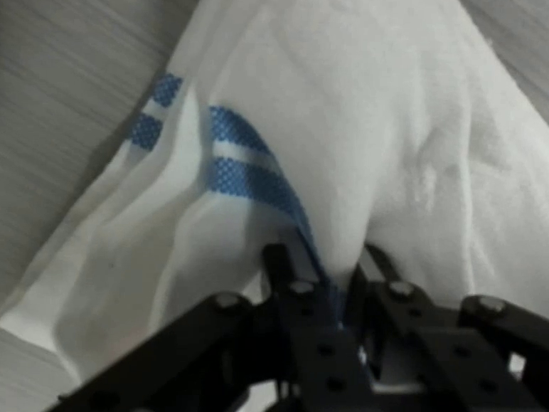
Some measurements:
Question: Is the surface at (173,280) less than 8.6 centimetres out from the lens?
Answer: No

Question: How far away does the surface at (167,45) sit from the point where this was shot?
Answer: 14.6 centimetres

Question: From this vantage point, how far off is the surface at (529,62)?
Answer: 15.3 centimetres

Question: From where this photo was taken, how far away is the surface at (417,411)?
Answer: 9.4 centimetres

